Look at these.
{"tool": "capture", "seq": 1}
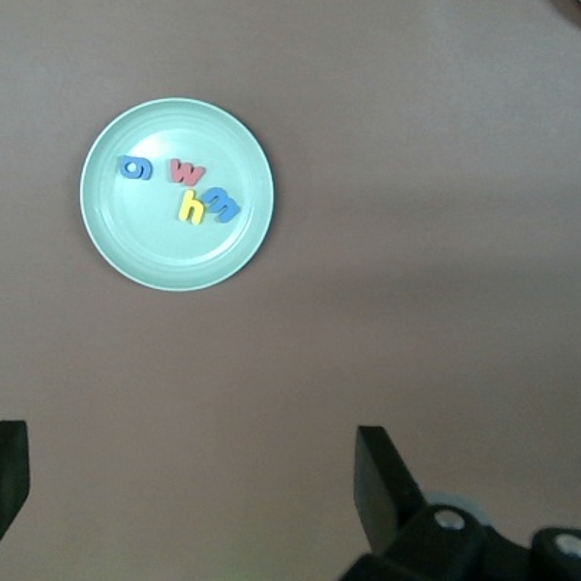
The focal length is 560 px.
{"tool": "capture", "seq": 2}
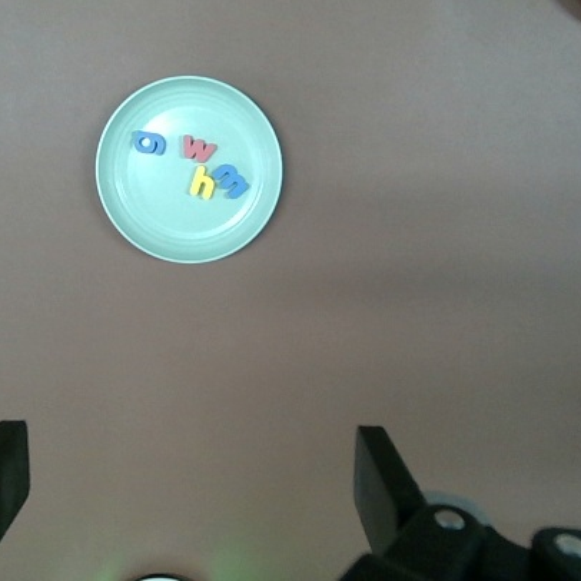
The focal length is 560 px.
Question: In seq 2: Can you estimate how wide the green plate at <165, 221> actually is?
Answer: 20.0 cm

